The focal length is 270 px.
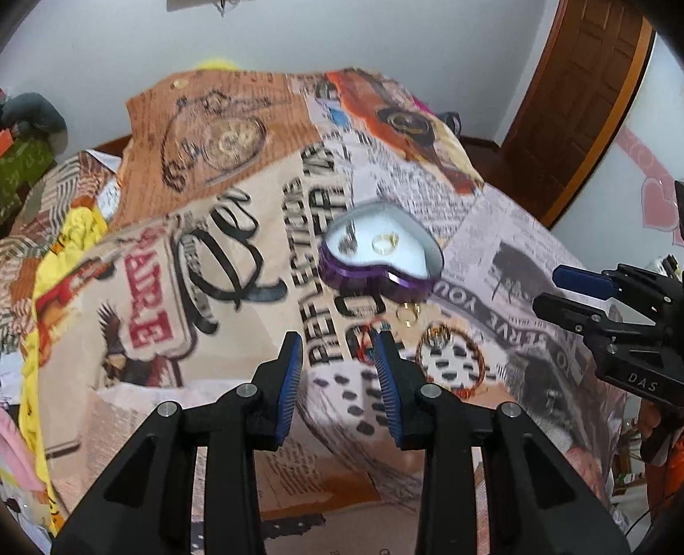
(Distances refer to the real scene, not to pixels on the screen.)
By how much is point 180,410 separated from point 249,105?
565 millimetres

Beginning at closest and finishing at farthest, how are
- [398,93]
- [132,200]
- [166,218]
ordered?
[166,218] < [132,200] < [398,93]

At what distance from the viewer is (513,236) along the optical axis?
11.35 inches

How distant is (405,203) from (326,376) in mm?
213

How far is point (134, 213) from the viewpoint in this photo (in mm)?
365

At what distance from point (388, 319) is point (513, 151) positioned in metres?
2.187

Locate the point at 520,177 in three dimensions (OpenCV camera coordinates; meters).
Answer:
(1.372, -0.760, 1.642)

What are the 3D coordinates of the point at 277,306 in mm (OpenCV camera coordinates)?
(-51, 23, 209)

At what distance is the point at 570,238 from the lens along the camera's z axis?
0.918 m

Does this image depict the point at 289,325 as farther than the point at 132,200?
No

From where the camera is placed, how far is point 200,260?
8.73 inches

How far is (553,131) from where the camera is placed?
1.221 metres

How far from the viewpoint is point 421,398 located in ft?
0.242

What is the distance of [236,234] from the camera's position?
0.260 metres

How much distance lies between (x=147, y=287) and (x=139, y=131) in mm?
441

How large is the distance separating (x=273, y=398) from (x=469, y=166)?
0.700m

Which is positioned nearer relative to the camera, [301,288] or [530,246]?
[301,288]

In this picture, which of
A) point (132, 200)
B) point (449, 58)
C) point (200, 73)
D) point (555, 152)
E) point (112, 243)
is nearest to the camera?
point (112, 243)

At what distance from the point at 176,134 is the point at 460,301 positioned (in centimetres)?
52.1

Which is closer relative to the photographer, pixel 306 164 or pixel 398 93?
pixel 306 164

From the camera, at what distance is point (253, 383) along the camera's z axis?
0.284 feet

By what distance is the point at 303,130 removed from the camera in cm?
41.7

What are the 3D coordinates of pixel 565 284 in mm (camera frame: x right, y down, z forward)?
(175, 7, 159)
